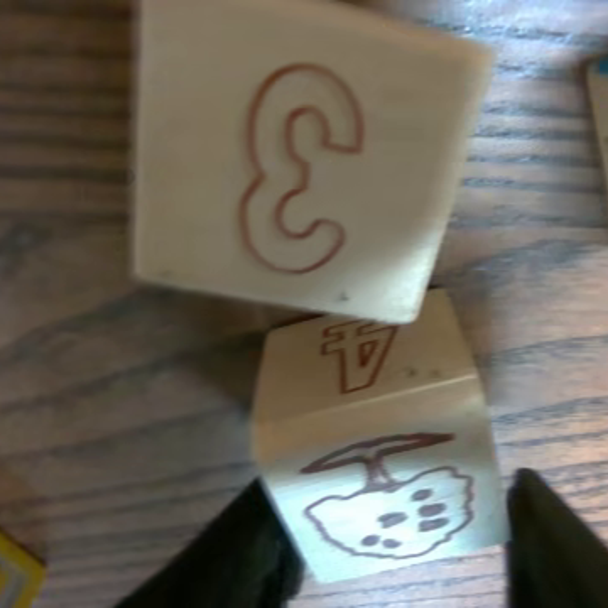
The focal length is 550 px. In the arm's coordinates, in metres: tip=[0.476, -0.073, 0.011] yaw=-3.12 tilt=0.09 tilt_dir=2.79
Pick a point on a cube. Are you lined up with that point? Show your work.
Cube: pixel (374, 450)
Going straight down, the gripper lands at: (379, 500)
Error right in the image ≈ -0.002 m
Error up in the image ≈ 0.021 m
Image right, in the arm's axes = (cos(yaw), sin(yaw)) = (cos(-3.12), sin(-3.12)) = (-1.000, -0.022)
Image up, in the arm's axes = (-sin(yaw), cos(yaw)) = (0.022, -1.000)
Move = error right × image right + error up × image up = -0.002 × (-1.000, -0.022) + 0.021 × (0.022, -1.000) = (0.002, -0.021) m
Target = tip + move = (0.476, -0.073) + (0.002, -0.021) = (0.478, -0.094) m
Distance to move = √(0.002² + (-0.021)²) = 0.021 m
Lined up (within 0.02 m)? 0.021 ≥ 0.02, so no
